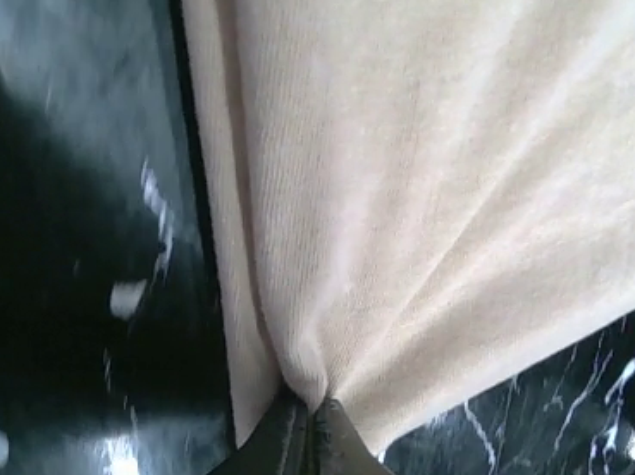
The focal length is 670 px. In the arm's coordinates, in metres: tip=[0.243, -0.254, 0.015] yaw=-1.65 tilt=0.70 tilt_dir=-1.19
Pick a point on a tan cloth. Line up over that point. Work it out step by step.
Tan cloth: at (491, 126)
Spot straight below the gripper: (292, 397)
Error right in the picture ≈ 0.052 m
Error up in the picture ≈ 0.054 m
Picture right, in the arm's axes = (cos(yaw), sin(yaw)) = (cos(-1.65), sin(-1.65)) = (-0.079, -0.997)
Picture up, in the arm's axes = (-sin(yaw), cos(yaw)) = (0.997, -0.079)
Move = error right * picture right + error up * picture up = 0.052 * (-0.079, -0.997) + 0.054 * (0.997, -0.079) = (0.050, -0.056) m
Goal = tip + move = (0.243, -0.254) + (0.050, -0.056) = (0.293, -0.310) m
Length of the move = sqrt(0.050^2 + (-0.056)^2) = 0.075 m
Lined up before the move (within 0.02 m)? 0.075 >= 0.02, so no
